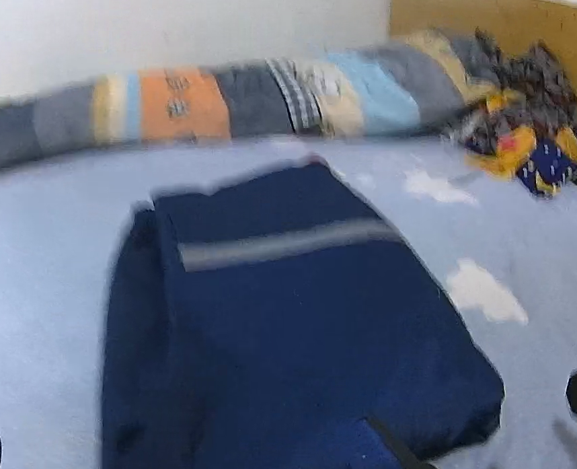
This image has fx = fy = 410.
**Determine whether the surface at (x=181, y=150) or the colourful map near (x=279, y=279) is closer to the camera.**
I'd need a view that shows the colourful map, and this one doesn't.

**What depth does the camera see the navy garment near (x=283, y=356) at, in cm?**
23.0 cm

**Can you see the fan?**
no

